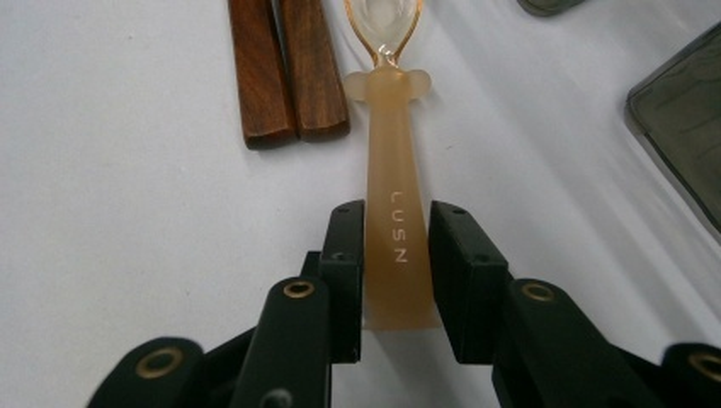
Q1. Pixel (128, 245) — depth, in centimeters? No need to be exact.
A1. 11 cm.

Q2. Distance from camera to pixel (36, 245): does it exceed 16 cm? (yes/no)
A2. No.

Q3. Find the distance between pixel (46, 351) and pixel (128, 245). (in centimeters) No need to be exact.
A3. 4 cm.

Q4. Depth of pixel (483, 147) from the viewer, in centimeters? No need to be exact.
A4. 12 cm.

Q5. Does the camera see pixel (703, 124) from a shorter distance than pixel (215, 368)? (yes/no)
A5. No.

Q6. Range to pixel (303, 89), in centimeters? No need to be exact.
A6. 11 cm.

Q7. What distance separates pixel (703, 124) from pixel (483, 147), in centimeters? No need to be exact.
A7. 6 cm.

